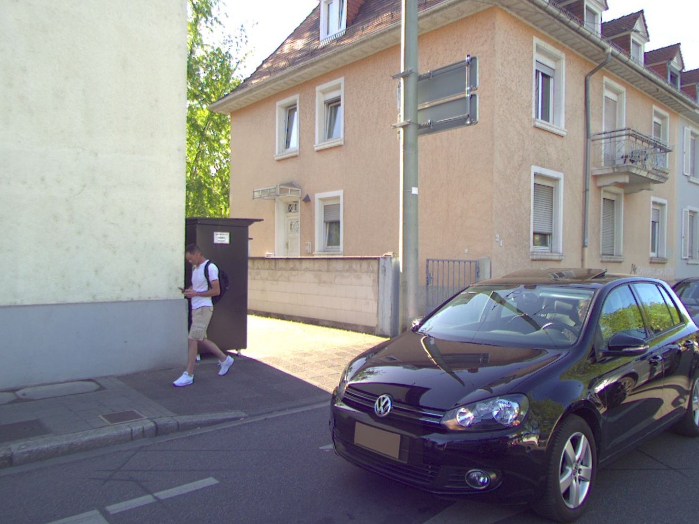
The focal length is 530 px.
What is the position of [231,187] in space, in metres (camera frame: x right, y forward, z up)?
(-4.66, 20.70, 2.83)

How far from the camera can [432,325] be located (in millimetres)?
4829

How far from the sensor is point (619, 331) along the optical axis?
13.0 feet

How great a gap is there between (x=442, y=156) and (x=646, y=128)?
955 cm

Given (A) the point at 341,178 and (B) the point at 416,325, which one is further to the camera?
(A) the point at 341,178

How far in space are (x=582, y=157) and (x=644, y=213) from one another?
487 centimetres

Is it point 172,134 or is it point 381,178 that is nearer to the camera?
point 172,134

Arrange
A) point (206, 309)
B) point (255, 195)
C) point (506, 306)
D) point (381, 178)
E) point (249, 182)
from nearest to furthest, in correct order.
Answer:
1. point (506, 306)
2. point (206, 309)
3. point (381, 178)
4. point (255, 195)
5. point (249, 182)

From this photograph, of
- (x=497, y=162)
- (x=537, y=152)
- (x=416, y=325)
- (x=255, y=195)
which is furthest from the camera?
(x=255, y=195)

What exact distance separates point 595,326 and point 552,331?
0.57 metres

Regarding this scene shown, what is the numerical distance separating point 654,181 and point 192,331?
52.2 ft

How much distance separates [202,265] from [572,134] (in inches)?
473

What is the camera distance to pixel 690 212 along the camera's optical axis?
21.9 metres

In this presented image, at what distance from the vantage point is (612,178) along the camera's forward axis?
16.0 meters

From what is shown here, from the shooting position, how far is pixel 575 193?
15.1 meters

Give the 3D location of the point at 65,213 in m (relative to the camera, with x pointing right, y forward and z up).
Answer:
(-3.35, 6.05, 0.55)

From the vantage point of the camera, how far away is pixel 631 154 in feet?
49.7

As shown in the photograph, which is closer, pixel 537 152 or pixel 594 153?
pixel 537 152

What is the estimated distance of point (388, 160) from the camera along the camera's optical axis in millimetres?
14712

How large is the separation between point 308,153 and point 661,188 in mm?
12781

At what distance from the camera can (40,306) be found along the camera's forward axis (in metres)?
5.82

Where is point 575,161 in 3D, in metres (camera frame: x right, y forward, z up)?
(6.23, 15.10, 2.67)

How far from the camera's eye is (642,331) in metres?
3.74
